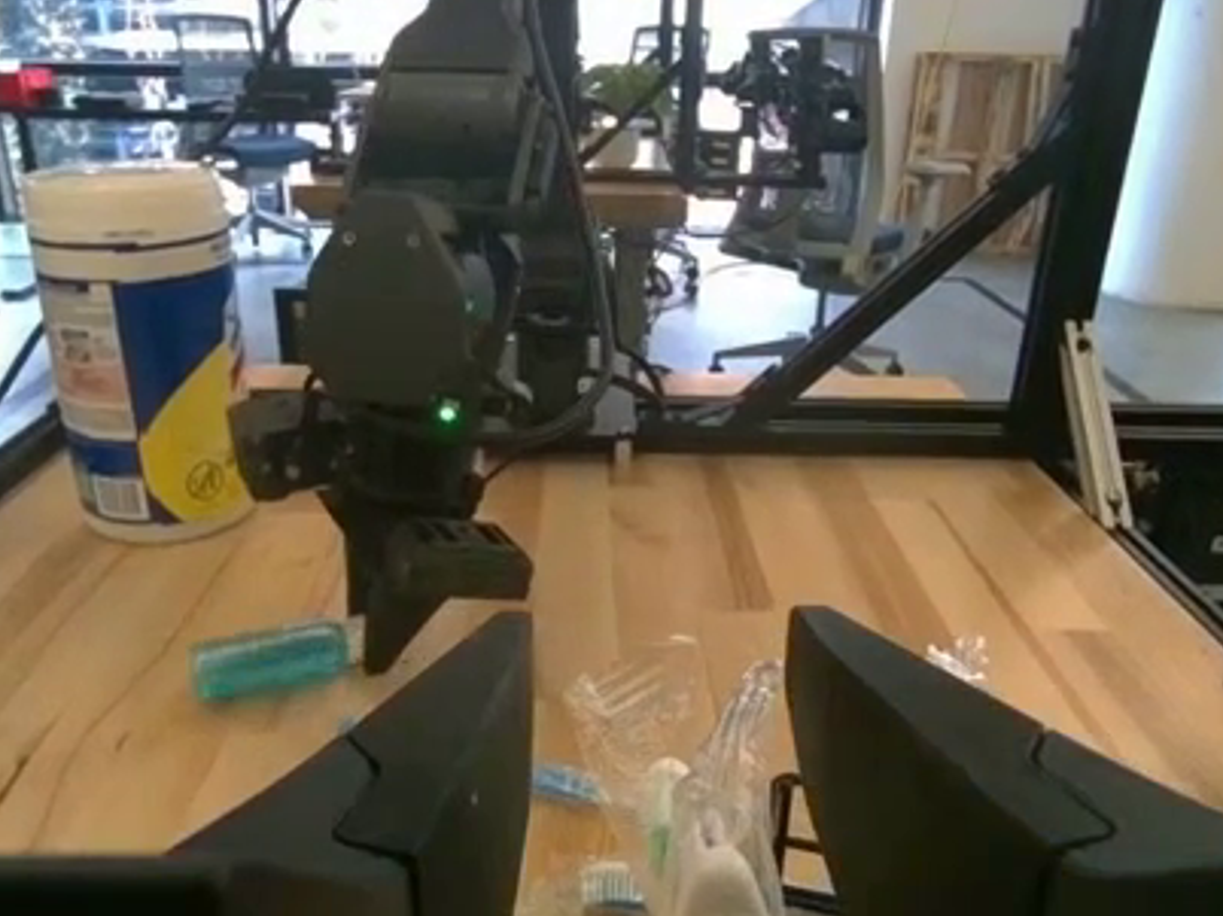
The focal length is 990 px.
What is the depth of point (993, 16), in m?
4.03
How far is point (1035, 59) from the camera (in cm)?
389.1
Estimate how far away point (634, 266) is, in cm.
206.8
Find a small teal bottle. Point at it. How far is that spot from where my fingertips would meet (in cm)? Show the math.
Where the fingertips would meet: pixel (672, 635), depth ≈ 11.0 cm
Small teal bottle: pixel (281, 661), depth ≈ 46.7 cm
Forward = object depth - fingertip depth = 46.7 - 11.0 = 35.7 cm
Right of the fingertips ≈ -15.2 cm
Down from the fingertips ≈ 7.5 cm
Distance = √(forward² + right² + down²) = √(35.7² + (-15.2)² + 7.5²) = 39.5 cm
